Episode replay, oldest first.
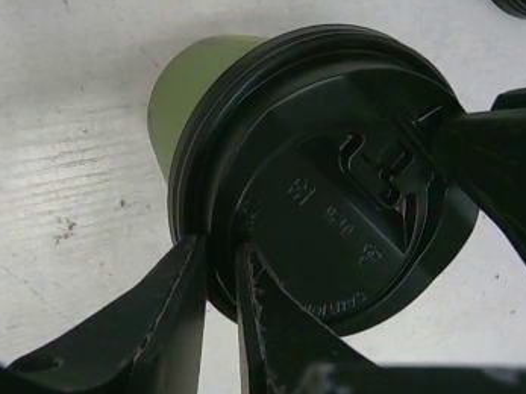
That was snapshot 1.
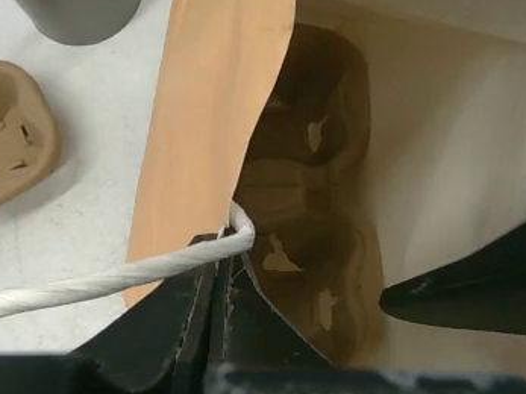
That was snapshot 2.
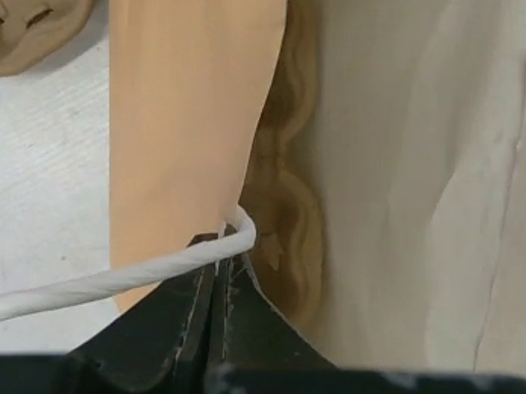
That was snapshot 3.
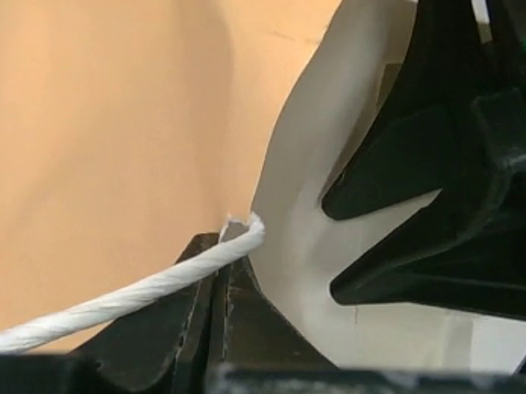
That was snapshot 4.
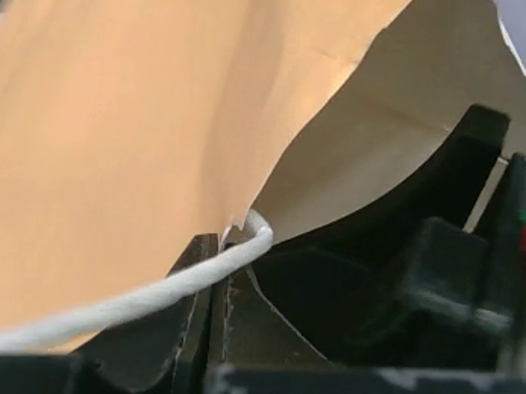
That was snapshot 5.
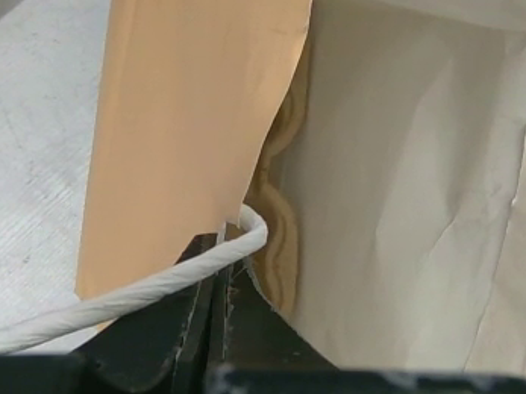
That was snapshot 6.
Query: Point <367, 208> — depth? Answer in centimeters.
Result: About 26.7 cm from the camera.
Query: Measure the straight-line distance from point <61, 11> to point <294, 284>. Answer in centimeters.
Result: It's about 32.6 cm.
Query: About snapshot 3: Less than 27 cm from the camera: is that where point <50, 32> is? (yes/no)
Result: no
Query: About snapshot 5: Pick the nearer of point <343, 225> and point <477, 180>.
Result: Point <477, 180> is closer to the camera.
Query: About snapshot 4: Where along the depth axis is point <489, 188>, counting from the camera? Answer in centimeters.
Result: Approximately 15.5 cm.
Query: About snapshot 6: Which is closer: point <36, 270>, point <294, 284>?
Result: Point <294, 284>, by the look of it.
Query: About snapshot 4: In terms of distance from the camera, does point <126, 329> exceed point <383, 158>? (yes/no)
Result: no
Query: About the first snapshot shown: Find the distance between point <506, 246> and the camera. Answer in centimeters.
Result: The camera is 36.0 cm from point <506, 246>.
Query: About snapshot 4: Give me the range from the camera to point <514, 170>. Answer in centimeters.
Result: The depth is 14.4 cm.
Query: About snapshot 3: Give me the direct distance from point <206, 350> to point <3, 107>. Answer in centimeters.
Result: Best guess: 39.2 cm.
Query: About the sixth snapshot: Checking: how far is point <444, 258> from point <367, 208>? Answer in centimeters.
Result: Close to 3.9 cm.
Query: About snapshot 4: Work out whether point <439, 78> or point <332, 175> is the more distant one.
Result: Probably point <332, 175>.
